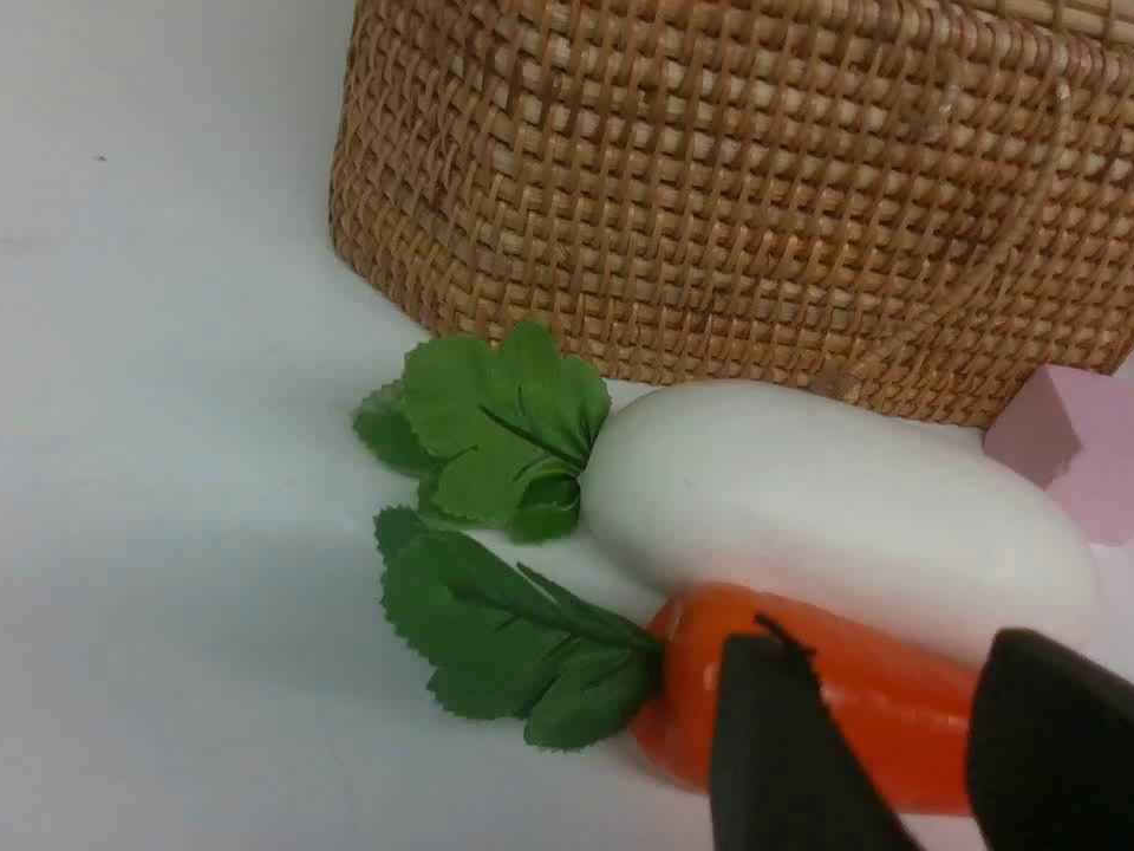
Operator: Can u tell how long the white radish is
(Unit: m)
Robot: Approximately 0.118 metres.
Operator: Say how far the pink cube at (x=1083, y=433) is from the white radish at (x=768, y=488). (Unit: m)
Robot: Approximately 0.122 metres.
